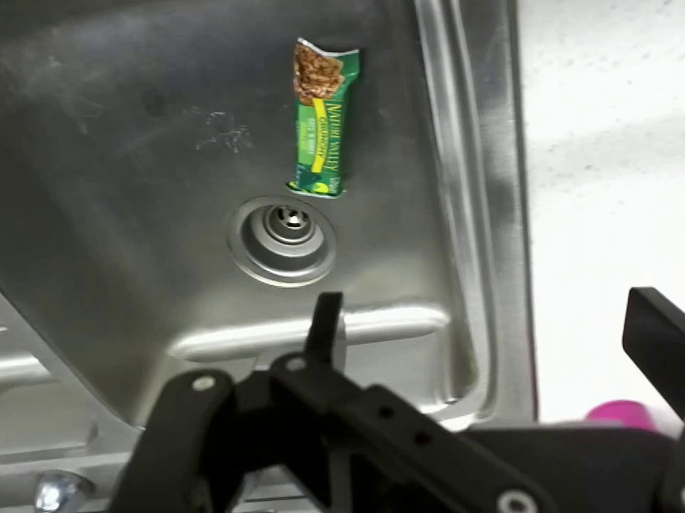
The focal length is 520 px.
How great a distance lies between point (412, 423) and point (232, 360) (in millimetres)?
541

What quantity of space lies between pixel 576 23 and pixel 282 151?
277 mm

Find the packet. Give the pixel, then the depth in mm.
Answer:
(319, 128), 427 mm

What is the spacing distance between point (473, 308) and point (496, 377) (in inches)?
3.41

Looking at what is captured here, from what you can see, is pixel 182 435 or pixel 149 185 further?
pixel 149 185

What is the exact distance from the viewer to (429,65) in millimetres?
284

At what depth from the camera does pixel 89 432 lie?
1.955ft

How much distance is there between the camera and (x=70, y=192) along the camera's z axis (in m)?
0.519

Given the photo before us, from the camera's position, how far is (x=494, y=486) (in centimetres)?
7.1

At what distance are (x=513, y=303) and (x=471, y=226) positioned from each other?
80 millimetres

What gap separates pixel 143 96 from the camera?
1.488 ft

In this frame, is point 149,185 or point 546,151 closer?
point 546,151

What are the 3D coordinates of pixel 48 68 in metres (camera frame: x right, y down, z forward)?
(-0.239, -0.154, 0.446)

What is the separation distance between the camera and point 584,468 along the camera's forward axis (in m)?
0.081

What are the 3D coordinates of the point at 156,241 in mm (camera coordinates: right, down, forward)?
(-190, -16, 554)

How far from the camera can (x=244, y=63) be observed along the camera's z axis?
16.70 inches

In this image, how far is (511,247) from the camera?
1.153 ft

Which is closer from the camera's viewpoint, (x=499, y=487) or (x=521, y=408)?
(x=499, y=487)
